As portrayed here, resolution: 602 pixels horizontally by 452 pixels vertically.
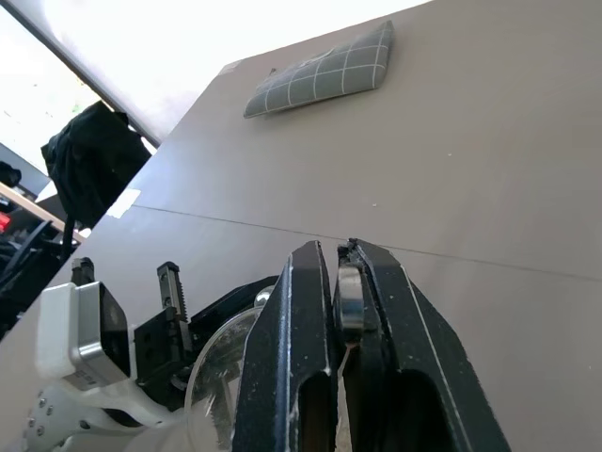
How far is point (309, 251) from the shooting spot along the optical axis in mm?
83

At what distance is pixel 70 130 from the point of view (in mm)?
1092

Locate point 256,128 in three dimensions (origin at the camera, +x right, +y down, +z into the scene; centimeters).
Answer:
(-6.2, -14.9, 56.8)

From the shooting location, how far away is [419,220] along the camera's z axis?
12.01 inches

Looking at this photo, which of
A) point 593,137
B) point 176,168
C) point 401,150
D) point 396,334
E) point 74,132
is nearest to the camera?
point 396,334

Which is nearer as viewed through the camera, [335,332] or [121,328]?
[335,332]

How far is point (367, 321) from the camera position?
6.5 centimetres

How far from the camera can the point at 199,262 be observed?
0.438m

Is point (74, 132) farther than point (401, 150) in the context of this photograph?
Yes

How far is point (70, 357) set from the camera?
16.6cm

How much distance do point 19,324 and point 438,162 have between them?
700 mm

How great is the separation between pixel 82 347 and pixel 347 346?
0.513ft

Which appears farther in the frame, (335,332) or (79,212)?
(79,212)

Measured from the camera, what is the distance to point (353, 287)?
0.067 metres

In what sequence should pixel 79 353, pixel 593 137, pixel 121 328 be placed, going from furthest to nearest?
pixel 593 137
pixel 121 328
pixel 79 353

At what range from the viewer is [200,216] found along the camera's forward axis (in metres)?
0.502

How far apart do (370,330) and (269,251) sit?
1.059 feet

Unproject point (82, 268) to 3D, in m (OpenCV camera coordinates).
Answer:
(-0.128, 0.026, 0.219)

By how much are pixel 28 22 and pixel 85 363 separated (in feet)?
5.320

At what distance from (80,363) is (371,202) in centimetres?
26.0

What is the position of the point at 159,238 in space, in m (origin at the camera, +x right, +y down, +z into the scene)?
(-0.196, 0.019, 0.529)

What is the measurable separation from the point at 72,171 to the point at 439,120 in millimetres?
1129

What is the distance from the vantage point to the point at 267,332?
6.4 centimetres
